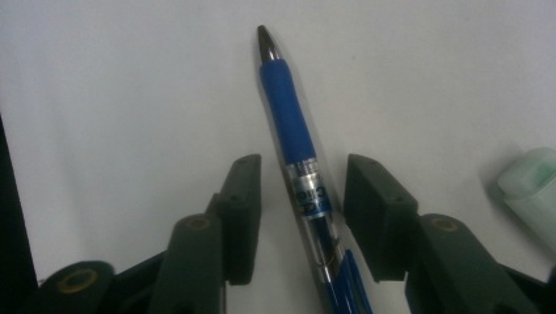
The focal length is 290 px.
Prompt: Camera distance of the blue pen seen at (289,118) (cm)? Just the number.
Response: 10.3

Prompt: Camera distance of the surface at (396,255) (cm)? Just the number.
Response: 7.1

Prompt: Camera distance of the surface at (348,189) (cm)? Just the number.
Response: 9.0

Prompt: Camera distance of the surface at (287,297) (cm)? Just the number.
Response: 10.7

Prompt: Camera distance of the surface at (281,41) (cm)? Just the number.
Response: 11.6

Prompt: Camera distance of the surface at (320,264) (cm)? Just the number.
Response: 9.9

